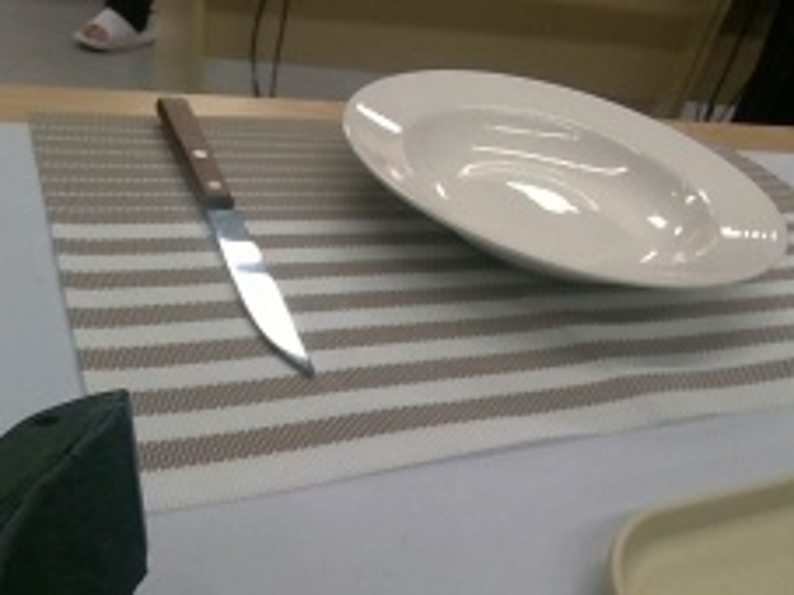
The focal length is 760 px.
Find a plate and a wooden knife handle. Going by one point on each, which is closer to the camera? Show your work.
Plate: pixel (554, 176), depth ≈ 40.1 cm
Wooden knife handle: pixel (183, 127), depth ≈ 36.0 cm
Comparison: 36.0 < 40.1
Closer: wooden knife handle
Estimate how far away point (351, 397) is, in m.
0.253
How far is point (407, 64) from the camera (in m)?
1.607
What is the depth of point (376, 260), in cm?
32.2
